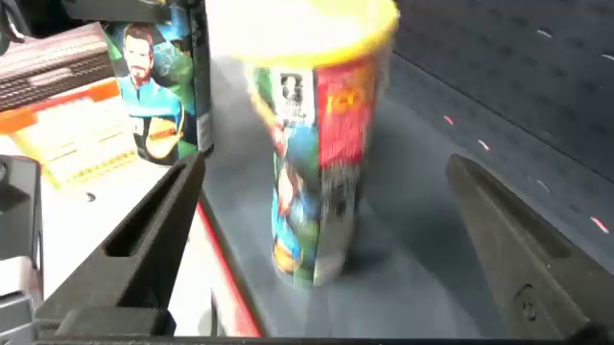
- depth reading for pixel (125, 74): 24.4 centimetres
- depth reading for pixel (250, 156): 38.5 centimetres
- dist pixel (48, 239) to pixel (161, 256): 45.4 centimetres
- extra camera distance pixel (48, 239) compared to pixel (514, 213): 32.6 centimetres
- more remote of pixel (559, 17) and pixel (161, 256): pixel (559, 17)
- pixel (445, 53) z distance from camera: 35.4 centimetres
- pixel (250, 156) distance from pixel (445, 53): 25.6 centimetres
